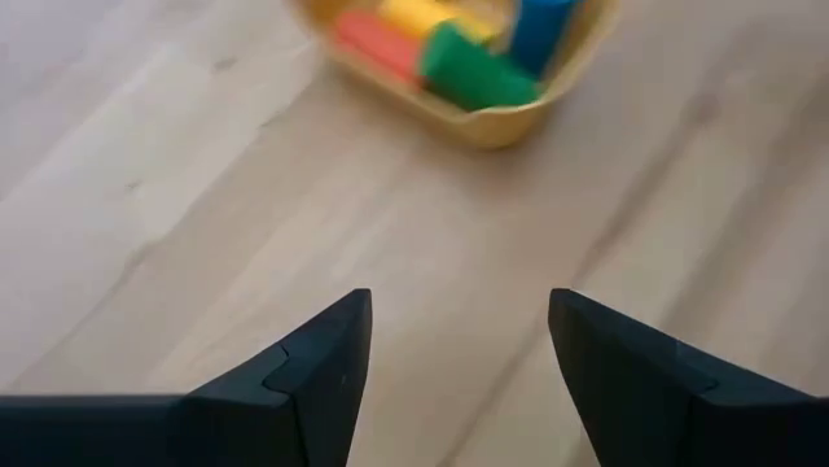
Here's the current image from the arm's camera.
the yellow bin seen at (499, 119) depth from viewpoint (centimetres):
18
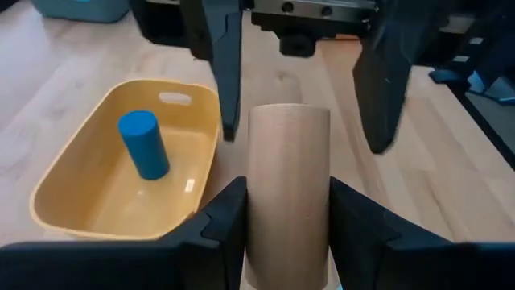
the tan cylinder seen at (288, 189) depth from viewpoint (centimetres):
8
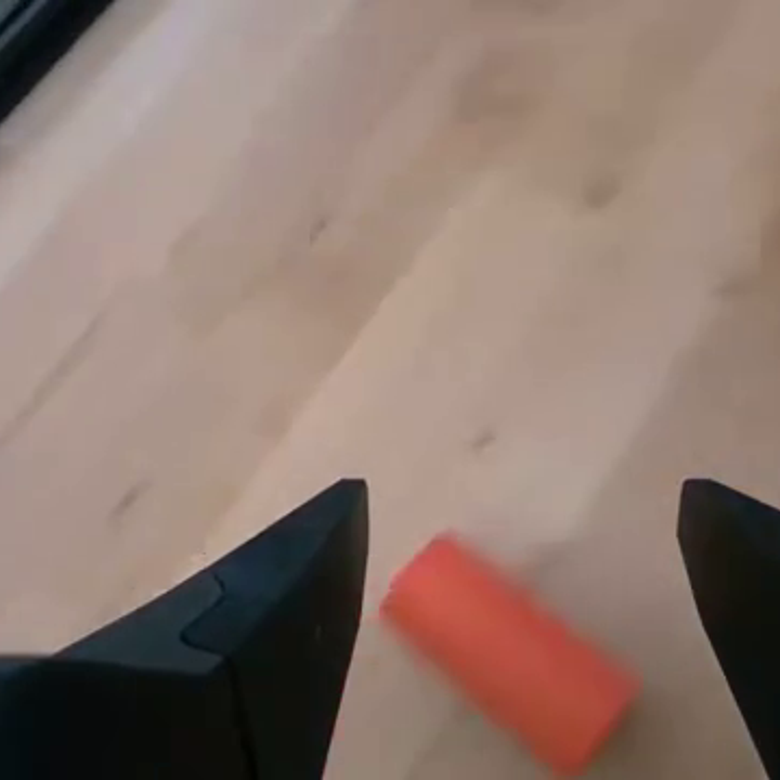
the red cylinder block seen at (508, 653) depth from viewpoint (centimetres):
16
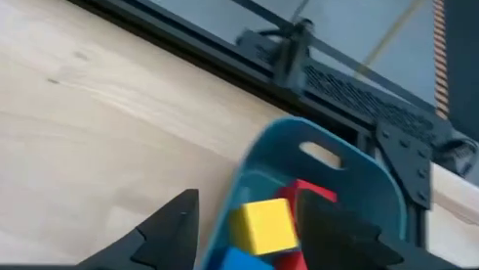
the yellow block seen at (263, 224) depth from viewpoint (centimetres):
19
